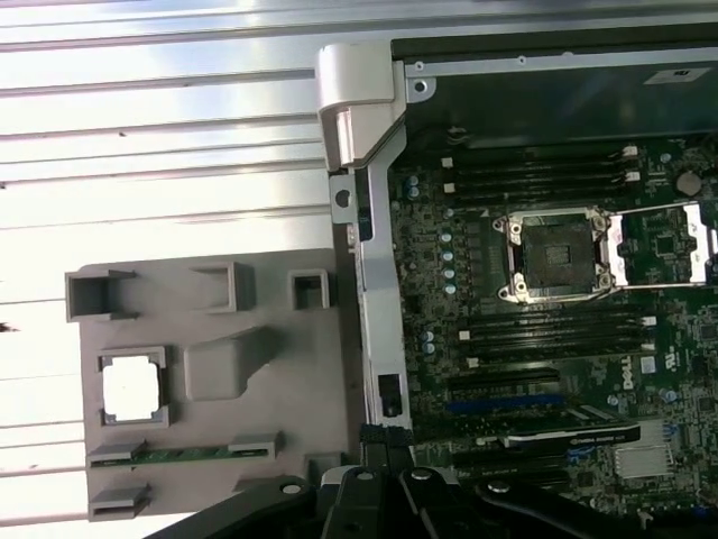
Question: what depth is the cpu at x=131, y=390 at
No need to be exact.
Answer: around 35 cm

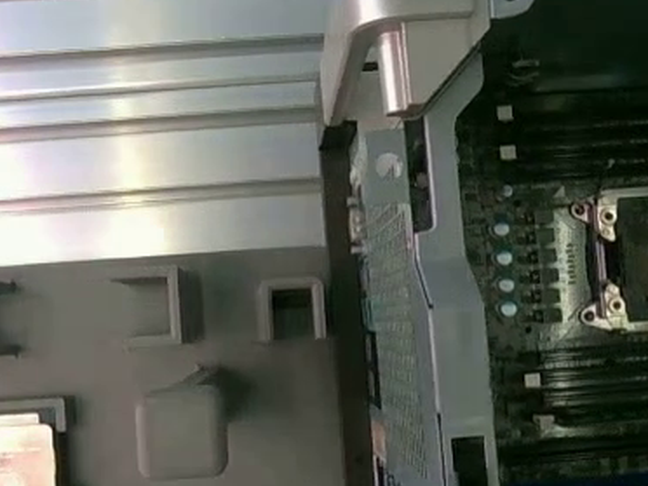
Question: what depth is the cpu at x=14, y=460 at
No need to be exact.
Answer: around 33 cm

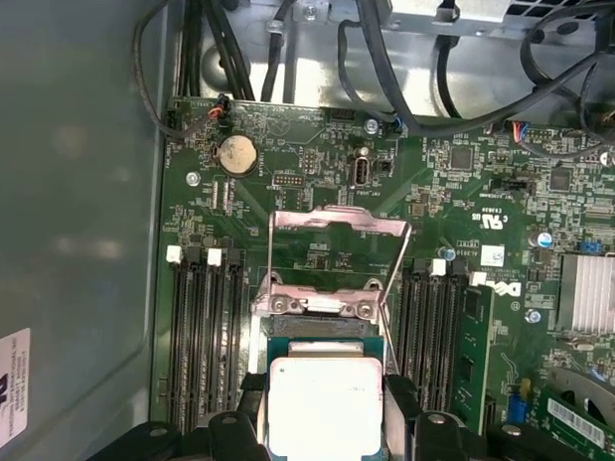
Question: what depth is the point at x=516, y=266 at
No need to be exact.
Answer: around 22 cm

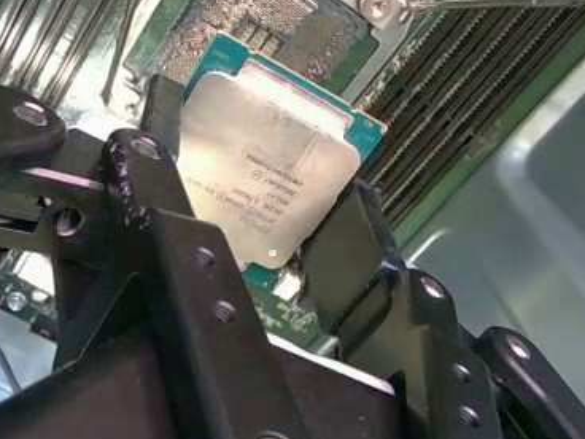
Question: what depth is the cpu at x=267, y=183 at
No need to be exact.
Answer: around 15 cm

